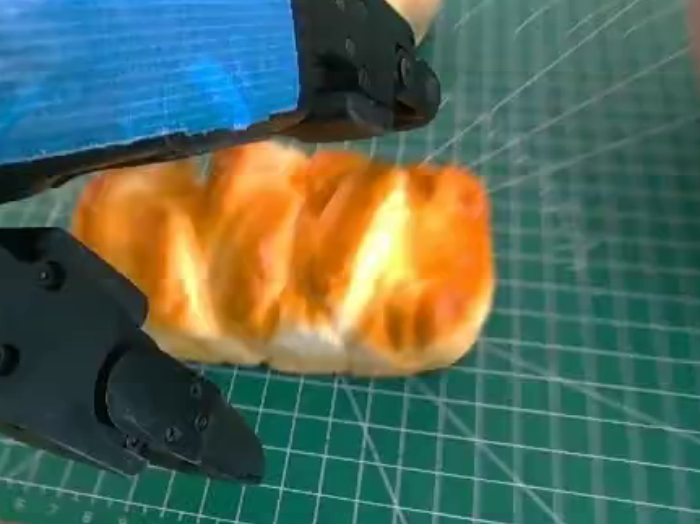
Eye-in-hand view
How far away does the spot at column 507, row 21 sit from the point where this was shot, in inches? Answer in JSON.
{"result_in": 10.1}
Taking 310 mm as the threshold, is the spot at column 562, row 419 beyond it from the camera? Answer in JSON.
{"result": false}
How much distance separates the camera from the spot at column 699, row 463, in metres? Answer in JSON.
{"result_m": 0.164}
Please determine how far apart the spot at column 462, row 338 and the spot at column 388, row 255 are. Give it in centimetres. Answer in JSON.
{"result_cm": 2.5}
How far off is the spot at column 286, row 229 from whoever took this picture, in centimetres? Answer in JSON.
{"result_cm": 15.0}
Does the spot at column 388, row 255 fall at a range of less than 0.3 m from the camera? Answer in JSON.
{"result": true}
